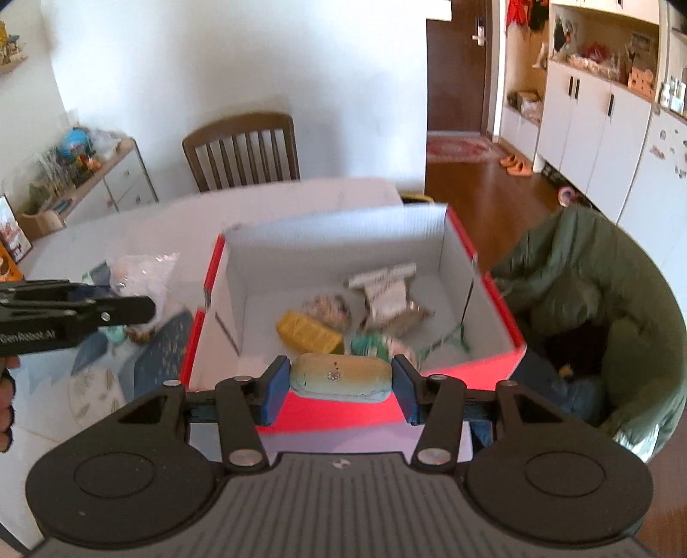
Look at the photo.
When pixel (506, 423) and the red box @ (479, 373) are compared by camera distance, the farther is the red box @ (479, 373).
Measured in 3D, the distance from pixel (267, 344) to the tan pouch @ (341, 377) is 26.3 centimeters.
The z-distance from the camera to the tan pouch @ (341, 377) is 13.5 centimeters.
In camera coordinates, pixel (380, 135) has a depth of 125.5 centimeters.
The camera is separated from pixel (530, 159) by 214.6 centimeters.
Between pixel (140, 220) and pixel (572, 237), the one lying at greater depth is pixel (140, 220).
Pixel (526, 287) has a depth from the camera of 62.9 centimeters.
